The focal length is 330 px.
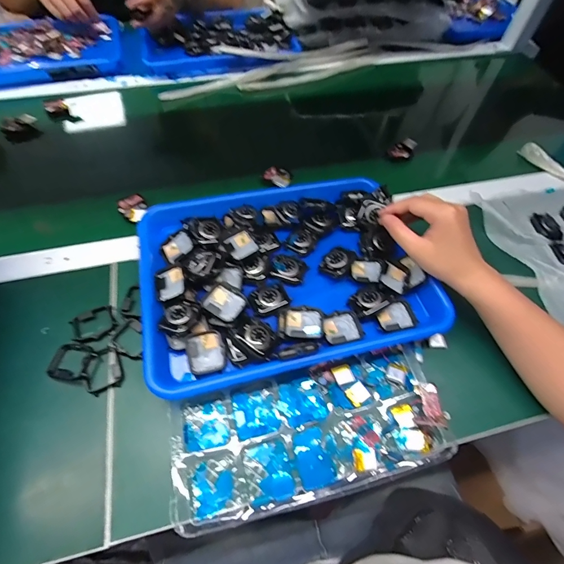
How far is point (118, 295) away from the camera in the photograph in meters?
0.397

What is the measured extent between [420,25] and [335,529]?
0.953 meters

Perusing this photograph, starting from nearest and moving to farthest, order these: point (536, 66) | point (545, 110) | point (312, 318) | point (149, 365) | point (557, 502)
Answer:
point (149, 365), point (312, 318), point (557, 502), point (536, 66), point (545, 110)

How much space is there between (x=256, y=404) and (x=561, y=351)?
0.300 metres

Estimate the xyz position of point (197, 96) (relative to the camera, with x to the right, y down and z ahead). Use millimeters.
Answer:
(-166, -366, 655)

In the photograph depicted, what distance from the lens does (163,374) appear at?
1.064 feet

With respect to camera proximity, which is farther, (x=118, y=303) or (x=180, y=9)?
(x=180, y=9)

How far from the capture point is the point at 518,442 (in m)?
0.626

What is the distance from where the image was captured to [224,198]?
446 mm

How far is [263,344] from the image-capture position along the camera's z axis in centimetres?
33.7

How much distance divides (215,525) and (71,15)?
3.190 ft

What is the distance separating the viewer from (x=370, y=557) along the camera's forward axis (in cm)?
33.9

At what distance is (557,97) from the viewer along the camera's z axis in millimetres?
748

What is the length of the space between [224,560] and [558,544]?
59.4 centimetres

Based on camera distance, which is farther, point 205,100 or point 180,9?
point 180,9

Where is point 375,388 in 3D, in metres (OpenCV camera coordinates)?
(0.099, 0.112, 0.349)

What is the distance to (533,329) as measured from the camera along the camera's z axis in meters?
0.330

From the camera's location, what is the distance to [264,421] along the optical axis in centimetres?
32.8

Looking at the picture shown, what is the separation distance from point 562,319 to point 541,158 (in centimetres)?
27.6

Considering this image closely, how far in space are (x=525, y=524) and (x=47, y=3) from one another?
1417 mm

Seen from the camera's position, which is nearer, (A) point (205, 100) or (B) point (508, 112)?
(A) point (205, 100)

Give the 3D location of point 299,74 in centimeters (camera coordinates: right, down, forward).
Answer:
(3.5, -42.1, 67.5)

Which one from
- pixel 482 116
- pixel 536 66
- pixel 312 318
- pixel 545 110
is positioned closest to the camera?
pixel 312 318
